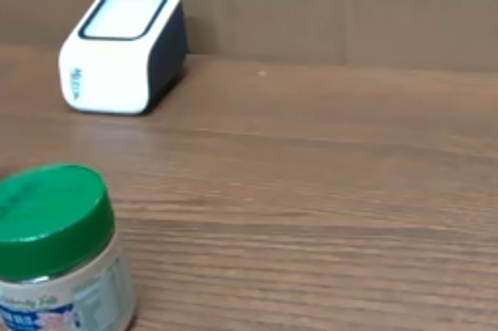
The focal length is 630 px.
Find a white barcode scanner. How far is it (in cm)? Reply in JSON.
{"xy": [125, 49], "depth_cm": 55.7}
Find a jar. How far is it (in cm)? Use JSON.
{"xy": [47, 242], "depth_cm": 28.8}
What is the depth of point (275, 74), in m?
0.640
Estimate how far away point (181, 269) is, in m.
0.384
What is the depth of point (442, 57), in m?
0.625
